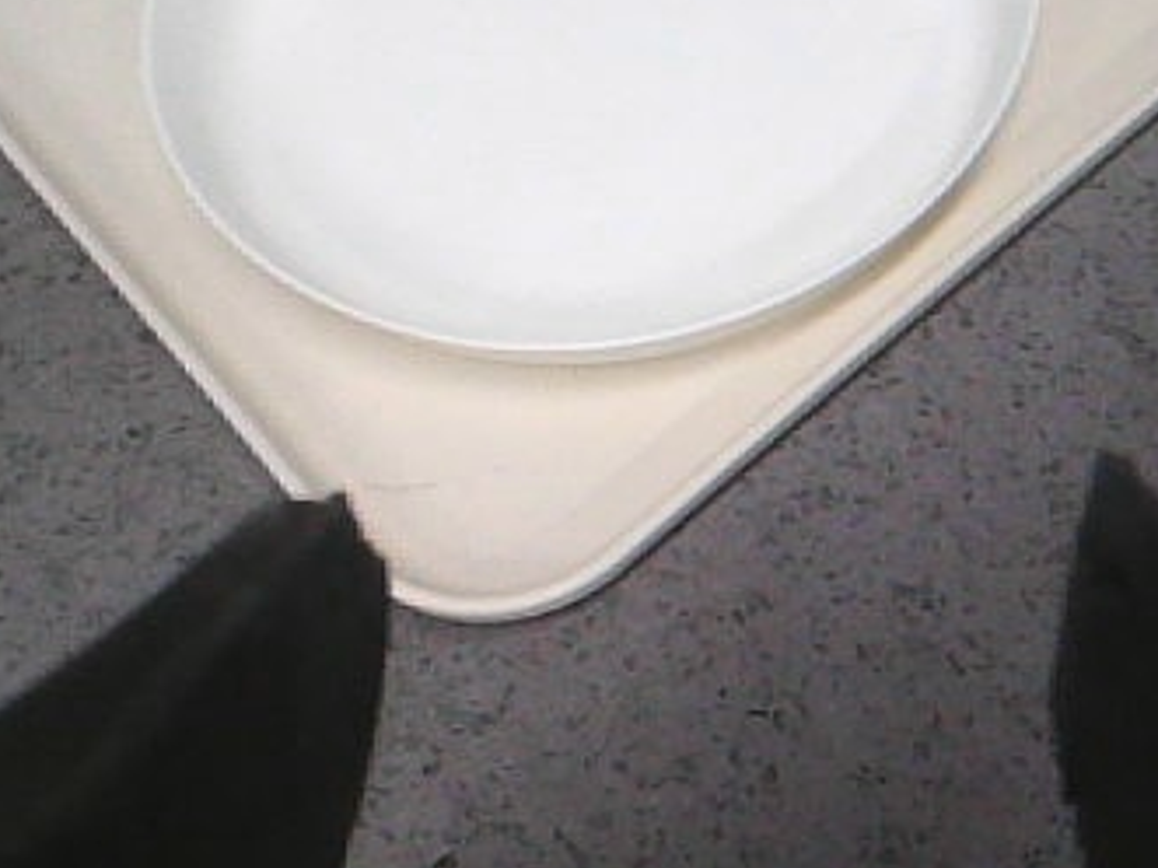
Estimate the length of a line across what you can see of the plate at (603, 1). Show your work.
Physical size ~ 18.1 cm
Edges: (148, 15), (1033, 15)
Size in the image = 1033 - 148 = 885 px
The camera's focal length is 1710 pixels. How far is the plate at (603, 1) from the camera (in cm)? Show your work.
Depth = focal length * physical size / size in the image = 1710 * 18.1 / 885 = 35.0 cm
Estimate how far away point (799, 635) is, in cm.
29.2
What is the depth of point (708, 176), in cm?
34.2
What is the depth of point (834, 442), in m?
0.31
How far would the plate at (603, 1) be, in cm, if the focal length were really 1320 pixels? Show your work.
Depth = focal length * physical size / size in the image = 1320 * 18.1 / 885 = 27.0 cm
